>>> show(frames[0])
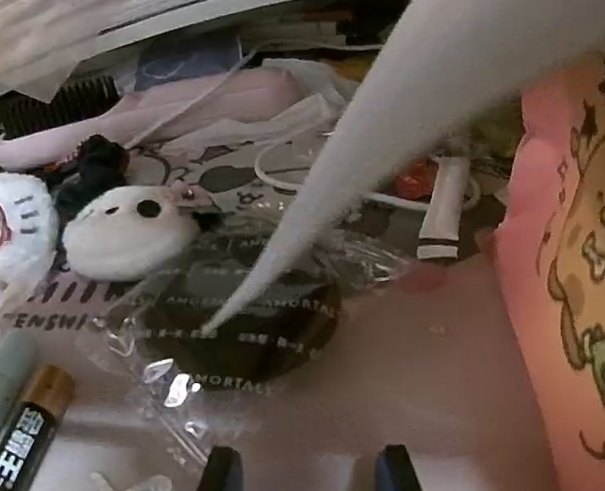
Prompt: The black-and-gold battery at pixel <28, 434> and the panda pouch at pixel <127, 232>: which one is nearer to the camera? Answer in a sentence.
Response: Looking at the black-and-gold battery at pixel <28, 434> and the panda pouch at pixel <127, 232>, the camera sits closer to the black-and-gold battery.

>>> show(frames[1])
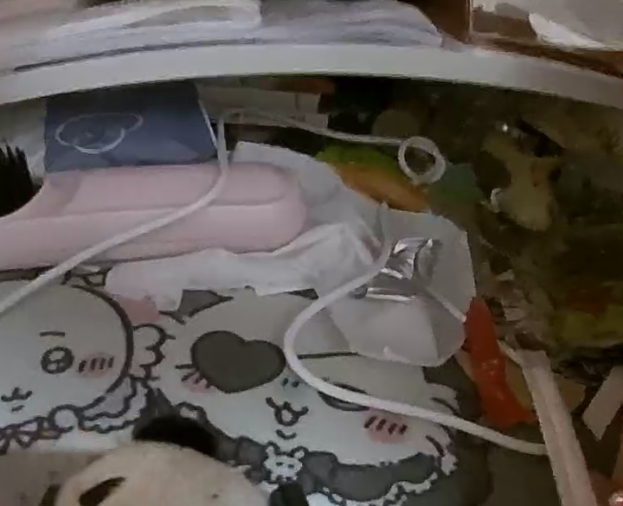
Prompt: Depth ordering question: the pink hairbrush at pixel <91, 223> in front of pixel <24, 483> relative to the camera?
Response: Nope

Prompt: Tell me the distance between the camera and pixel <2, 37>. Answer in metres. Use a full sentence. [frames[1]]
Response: The distance from the camera to pixel <2, 37> comes out to 0.179 m.

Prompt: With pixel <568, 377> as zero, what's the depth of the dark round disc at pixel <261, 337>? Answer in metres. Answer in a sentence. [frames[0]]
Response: The extra depth of the dark round disc at pixel <261, 337> over pixel <568, 377> is 0.034 m.

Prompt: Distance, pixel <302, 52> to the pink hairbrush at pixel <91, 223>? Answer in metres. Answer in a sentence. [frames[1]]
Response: Going straight from pixel <302, 52> to the pink hairbrush at pixel <91, 223> covers 0.102 m.

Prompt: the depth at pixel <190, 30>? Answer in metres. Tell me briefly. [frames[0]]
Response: The camera is separated from pixel <190, 30> by 0.351 m.

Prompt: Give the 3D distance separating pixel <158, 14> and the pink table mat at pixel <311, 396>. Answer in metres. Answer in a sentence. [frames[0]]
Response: The real-world distance between pixel <158, 14> and the pink table mat at pixel <311, 396> is approximately 0.256 m.

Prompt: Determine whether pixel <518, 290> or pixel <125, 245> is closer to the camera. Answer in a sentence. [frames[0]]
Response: Comparing how far pixel <518, 290> and pixel <125, 245> are from the camera, the nearer is pixel <518, 290>.

